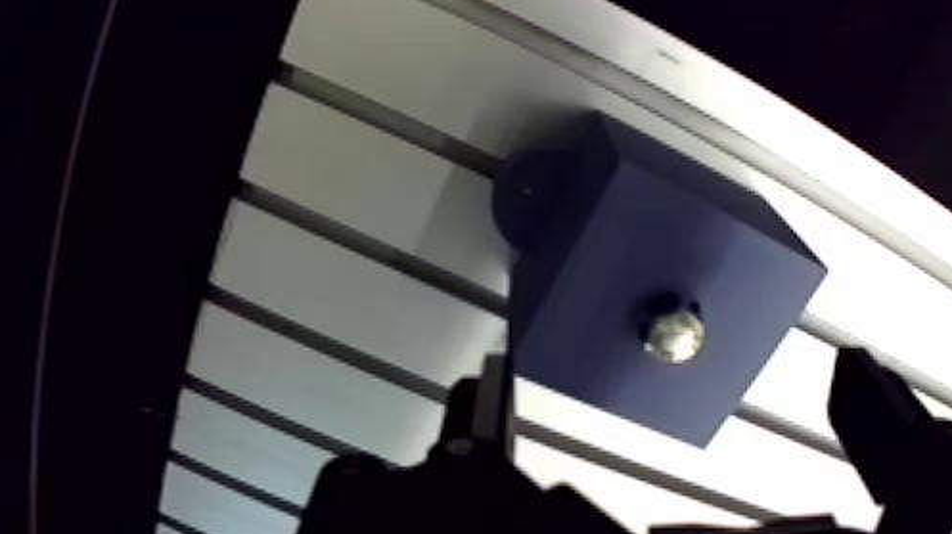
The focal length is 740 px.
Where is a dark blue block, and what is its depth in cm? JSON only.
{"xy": [634, 228], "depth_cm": 20.7}
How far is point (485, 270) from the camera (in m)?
0.287
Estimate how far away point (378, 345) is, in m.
0.301
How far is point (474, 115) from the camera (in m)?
0.262
